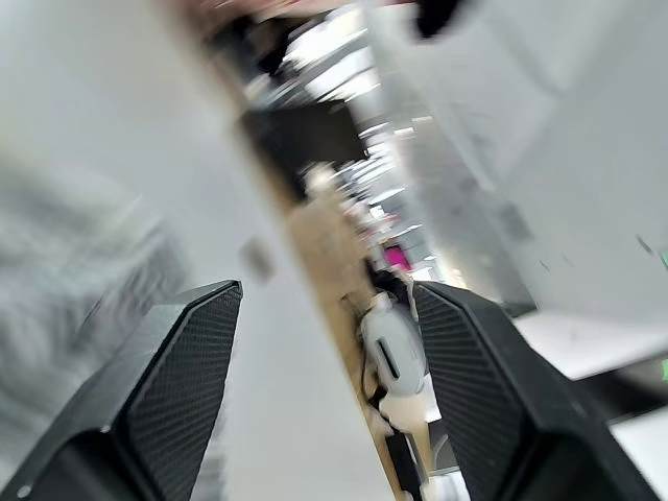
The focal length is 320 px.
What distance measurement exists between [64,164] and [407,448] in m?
0.665

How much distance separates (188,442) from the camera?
0.231 feet

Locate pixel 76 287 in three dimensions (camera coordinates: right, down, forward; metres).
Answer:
(-0.102, 0.008, 0.127)

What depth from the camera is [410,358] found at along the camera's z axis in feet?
2.069

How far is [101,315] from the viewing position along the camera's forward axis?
0.441ft

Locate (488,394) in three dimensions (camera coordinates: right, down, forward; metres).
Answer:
(0.030, 0.024, 0.061)

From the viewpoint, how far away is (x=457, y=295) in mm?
79

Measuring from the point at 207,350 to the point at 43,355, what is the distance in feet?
0.246

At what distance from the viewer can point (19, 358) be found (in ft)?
0.334

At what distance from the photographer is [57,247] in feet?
0.407

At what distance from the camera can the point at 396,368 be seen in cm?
63.4

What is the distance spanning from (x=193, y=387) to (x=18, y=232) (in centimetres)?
9.8

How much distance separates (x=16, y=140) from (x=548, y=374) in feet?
0.620

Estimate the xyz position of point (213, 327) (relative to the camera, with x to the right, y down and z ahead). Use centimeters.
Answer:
(-3.1, 1.5, 8.4)

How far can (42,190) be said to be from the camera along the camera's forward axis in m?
0.125

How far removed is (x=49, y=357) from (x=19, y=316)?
0.017 meters

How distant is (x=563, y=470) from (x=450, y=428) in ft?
0.104

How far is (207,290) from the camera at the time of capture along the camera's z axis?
0.087 m
